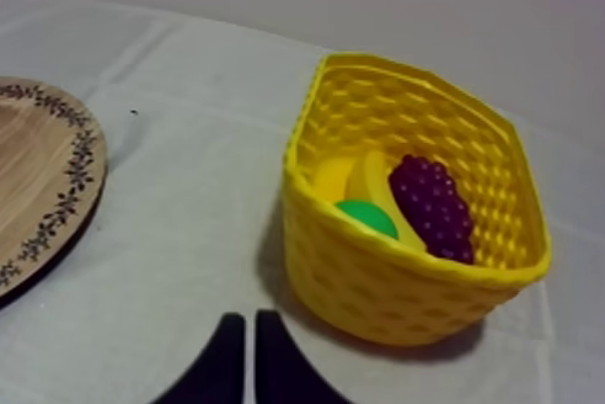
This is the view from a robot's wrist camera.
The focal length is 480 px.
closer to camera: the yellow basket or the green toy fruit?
The yellow basket
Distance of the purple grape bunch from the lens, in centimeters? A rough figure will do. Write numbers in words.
Thirty-seven centimetres
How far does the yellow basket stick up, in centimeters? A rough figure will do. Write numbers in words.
Eleven centimetres
